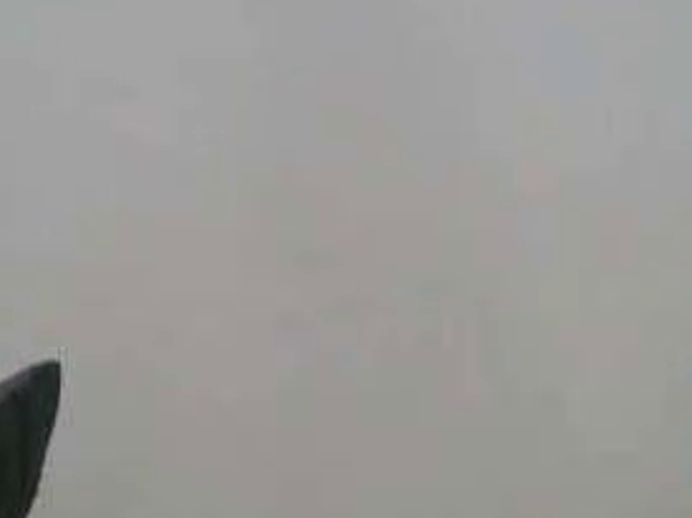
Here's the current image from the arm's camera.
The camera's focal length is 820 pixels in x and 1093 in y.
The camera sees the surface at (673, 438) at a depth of 15.4 in.
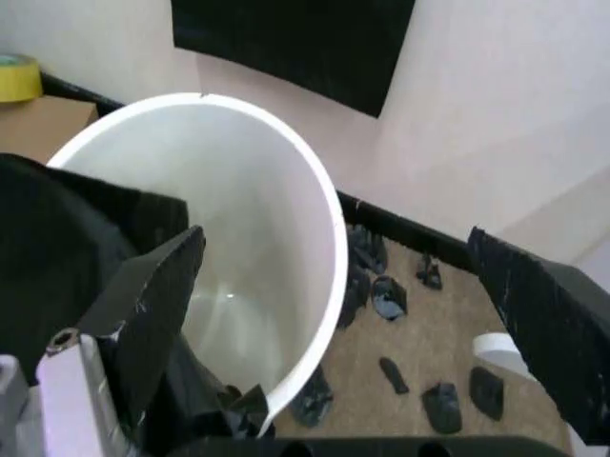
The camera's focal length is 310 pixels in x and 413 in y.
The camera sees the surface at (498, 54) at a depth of 15.1 in.
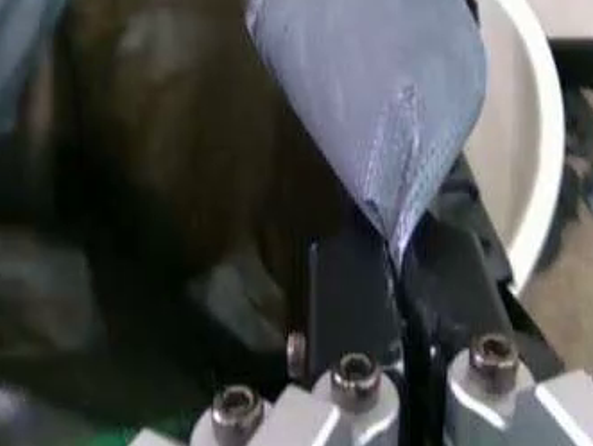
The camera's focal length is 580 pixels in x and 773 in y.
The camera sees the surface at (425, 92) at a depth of 4.3 in.
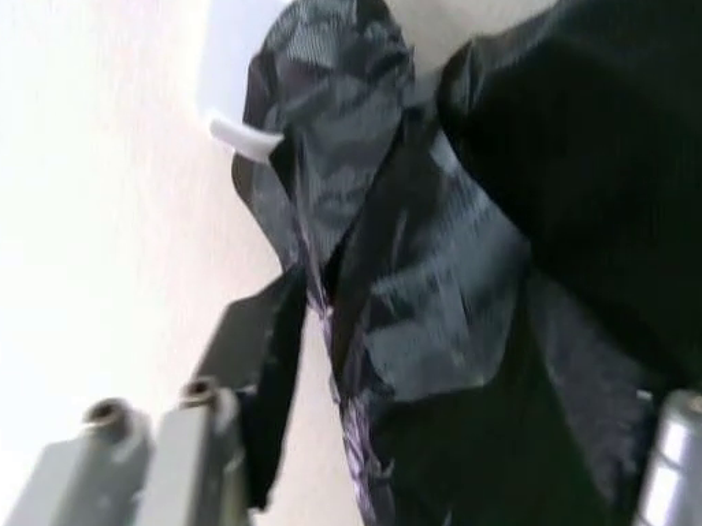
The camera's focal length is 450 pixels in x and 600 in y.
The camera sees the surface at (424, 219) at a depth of 3.6 in.
